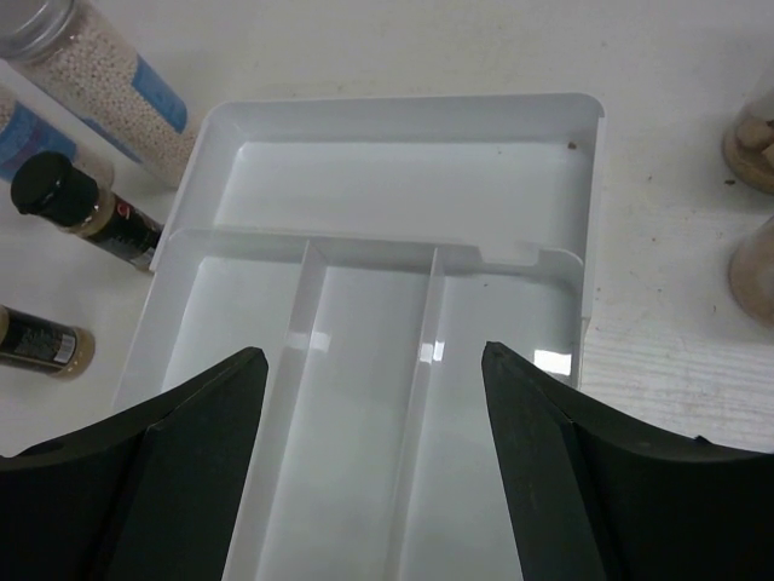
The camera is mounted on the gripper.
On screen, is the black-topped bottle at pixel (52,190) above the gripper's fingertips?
Yes.

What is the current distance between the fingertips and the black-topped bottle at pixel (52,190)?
9.2 inches.

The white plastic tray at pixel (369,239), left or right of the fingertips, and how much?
Left 0.2 inches.

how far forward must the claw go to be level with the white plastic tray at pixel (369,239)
4.8 inches.

